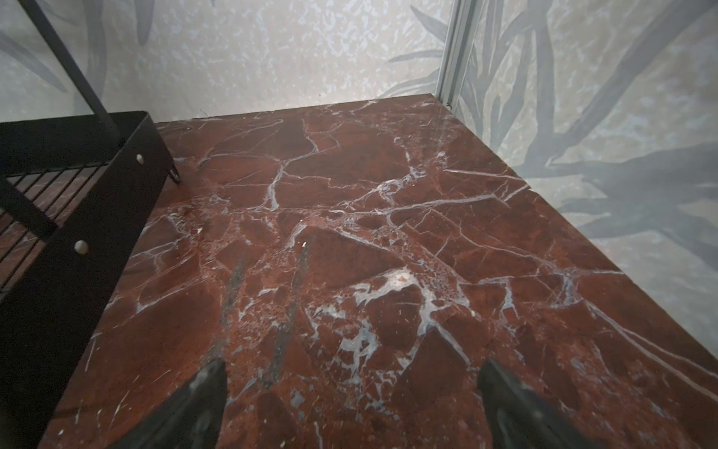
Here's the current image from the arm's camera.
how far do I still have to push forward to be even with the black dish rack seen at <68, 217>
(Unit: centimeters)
7.2

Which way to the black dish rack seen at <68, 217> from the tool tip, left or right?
left

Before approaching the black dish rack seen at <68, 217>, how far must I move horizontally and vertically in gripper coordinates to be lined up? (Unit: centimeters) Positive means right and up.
(-16.9, 2.5)

